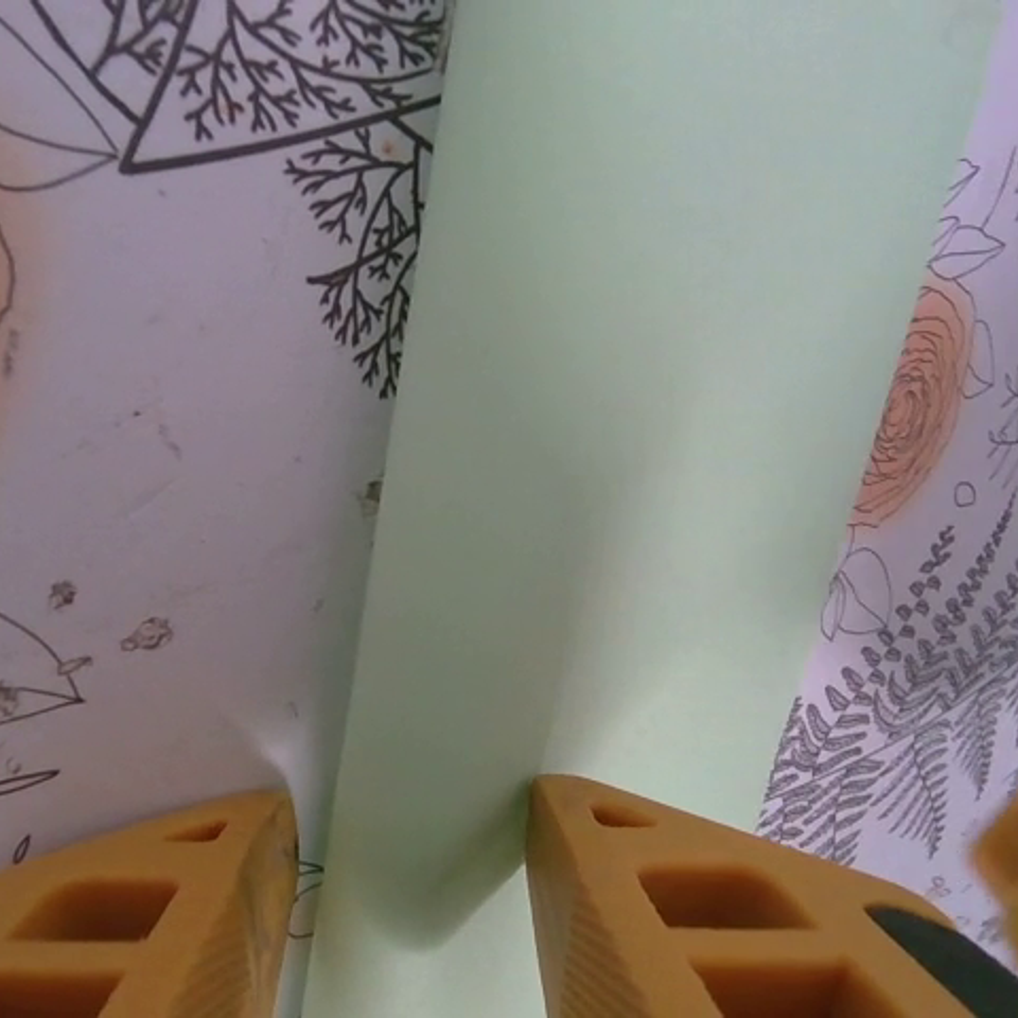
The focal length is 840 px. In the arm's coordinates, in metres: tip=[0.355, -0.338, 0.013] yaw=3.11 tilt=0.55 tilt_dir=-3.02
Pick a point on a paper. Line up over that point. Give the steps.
Paper: pixel (936, 709)
Spot straight below the gripper: (386, 800)
Gap right in the image ≈ 0.137 m
Gap up in the image ≈ -0.042 m, ignoring height (the point only appears above the landing spot because of the viewpoint)
Image right, in the arm's axes = (cos(yaw), sin(yaw)) = (cos(3.11), sin(3.11)) = (-1.000, 0.032)
Image up, in the arm's axes = (-sin(yaw), cos(yaw)) = (-0.032, -1.000)
Move = gap right × image right + gap up × image up = 0.137 × (-1.000, 0.032) + (-0.042) × (-0.032, -1.000) = (-0.136, 0.046) m
New position = tip + move = (0.355, -0.338) + (-0.136, 0.046) = (0.219, -0.292) m
Distance to move = √((-0.136)² + 0.046²) = 0.144 m
Lined up to begin with (within 0.02 m)? 0.144 ≥ 0.02, so no
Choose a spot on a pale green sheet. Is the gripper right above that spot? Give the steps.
Pale green sheet: pixel (690, 189)
Spot straight below the gripper: (386, 800)
Gap right in the image ≈ 0.039 m
Gap up in the image ≈ 0.065 m
Image right, in the arm's axes = (cos(yaw), sin(yaw)) = (cos(3.11), sin(3.11)) = (-1.000, 0.032)
Image up, in the arm's axes = (-sin(yaw), cos(yaw)) = (-0.032, -1.000)
Move = gap right × image right + gap up × image up = 0.039 × (-1.000, 0.032) + 0.065 × (-0.032, -1.000) = (-0.041, -0.064) m
New position = tip + move = (0.355, -0.338) + (-0.041, -0.064) = (0.314, -0.402) m
Distance to move = √((-0.041)² + (-0.064)²) = 0.076 m
Lined up (within 0.02 m)? 0.076 ≥ 0.02, so no
